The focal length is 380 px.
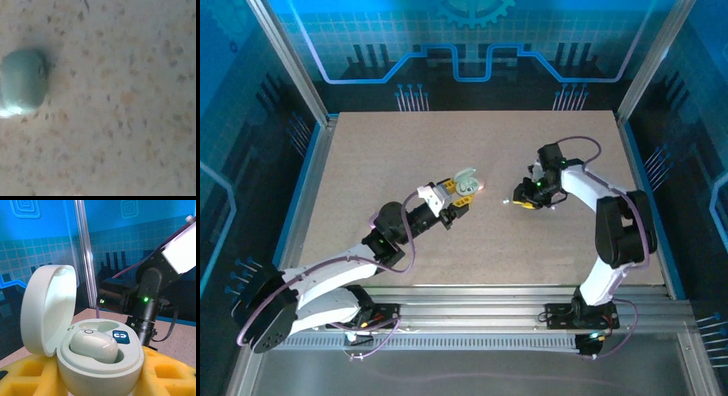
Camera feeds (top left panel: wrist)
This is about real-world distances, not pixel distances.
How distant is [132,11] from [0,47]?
4.9cm

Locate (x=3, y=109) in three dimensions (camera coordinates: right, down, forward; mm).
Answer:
(-34, 4, 133)

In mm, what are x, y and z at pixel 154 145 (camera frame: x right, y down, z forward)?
(18, 16, 127)

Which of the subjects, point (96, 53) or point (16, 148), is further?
point (16, 148)

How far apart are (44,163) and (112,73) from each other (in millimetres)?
44

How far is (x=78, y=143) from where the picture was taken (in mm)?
137

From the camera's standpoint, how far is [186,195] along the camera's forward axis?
0.128 meters

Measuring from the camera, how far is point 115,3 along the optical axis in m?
0.121

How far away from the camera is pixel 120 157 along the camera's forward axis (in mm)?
133

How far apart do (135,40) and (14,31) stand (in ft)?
0.141

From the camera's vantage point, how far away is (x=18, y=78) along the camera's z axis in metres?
0.126

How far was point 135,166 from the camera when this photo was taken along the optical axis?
131mm

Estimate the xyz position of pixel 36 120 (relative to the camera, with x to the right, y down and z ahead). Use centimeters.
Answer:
(-2.3, 0.8, 14.1)

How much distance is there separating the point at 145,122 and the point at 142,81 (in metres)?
0.013

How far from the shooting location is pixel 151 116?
125 millimetres

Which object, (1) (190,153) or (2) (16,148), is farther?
(2) (16,148)

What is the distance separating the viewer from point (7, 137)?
0.148 metres

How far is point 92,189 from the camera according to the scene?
0.458 ft

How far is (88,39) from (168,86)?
29 millimetres

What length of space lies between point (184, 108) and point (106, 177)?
0.120ft
